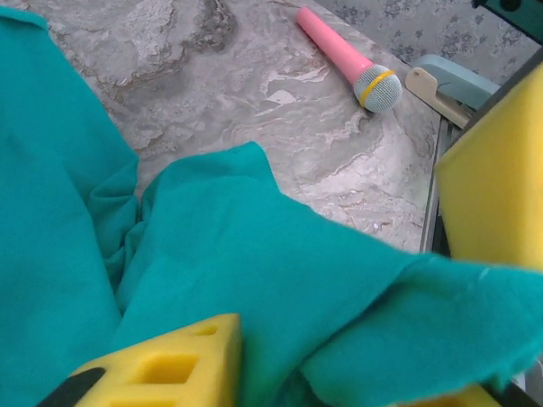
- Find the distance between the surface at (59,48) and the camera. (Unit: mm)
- Estimated at 308 mm.
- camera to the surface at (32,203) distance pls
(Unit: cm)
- It's 20.5 cm away.
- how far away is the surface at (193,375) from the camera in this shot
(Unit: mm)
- I'd say 62 mm.
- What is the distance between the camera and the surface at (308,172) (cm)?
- It's about 34.8 cm away.
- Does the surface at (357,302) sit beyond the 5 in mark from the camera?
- No
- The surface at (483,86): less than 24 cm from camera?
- No
